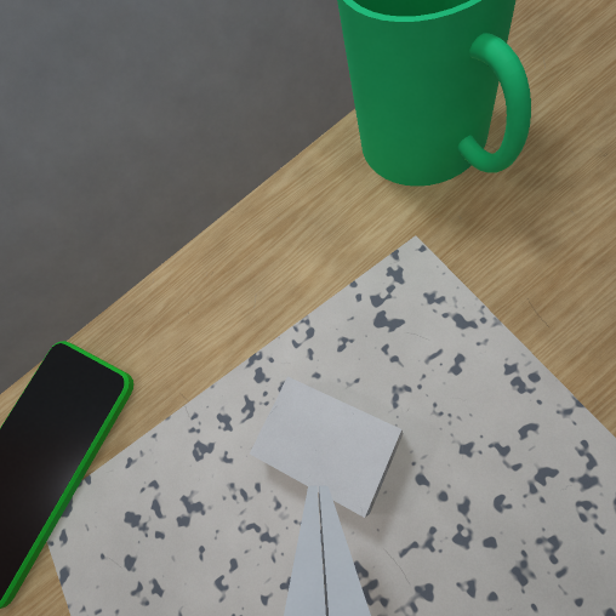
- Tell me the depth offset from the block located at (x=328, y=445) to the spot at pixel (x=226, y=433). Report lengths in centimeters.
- 3.7 cm
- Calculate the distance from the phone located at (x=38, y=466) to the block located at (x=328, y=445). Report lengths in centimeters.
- 17.8 cm
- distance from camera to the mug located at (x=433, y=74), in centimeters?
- 20.0 cm
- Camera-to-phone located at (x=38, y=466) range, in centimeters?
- 25.6 cm
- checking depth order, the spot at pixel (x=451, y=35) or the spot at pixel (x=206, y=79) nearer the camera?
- The spot at pixel (x=451, y=35)
